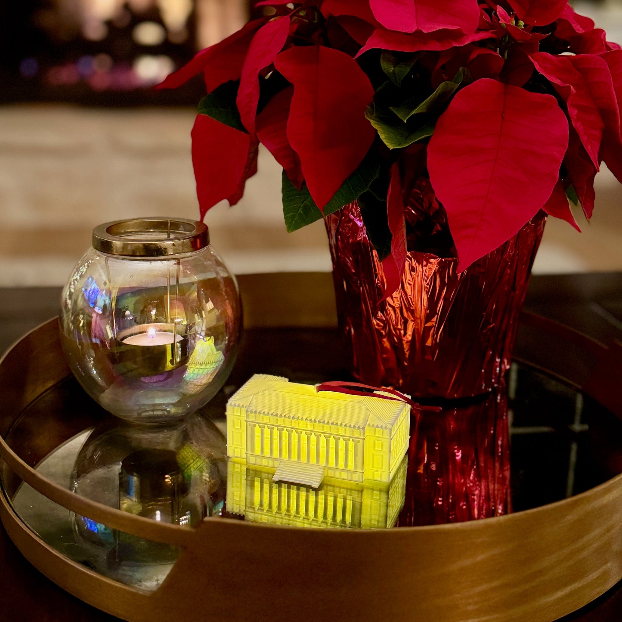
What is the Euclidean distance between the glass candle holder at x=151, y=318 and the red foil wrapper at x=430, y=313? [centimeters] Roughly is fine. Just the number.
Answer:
18
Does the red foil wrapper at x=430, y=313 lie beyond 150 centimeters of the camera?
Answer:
No
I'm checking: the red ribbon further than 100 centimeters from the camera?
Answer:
No
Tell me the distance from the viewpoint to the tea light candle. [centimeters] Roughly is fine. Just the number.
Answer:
76
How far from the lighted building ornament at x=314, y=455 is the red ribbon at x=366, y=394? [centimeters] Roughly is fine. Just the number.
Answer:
6
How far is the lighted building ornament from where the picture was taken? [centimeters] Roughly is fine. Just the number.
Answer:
72
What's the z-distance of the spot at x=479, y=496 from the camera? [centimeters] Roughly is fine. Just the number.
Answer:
72
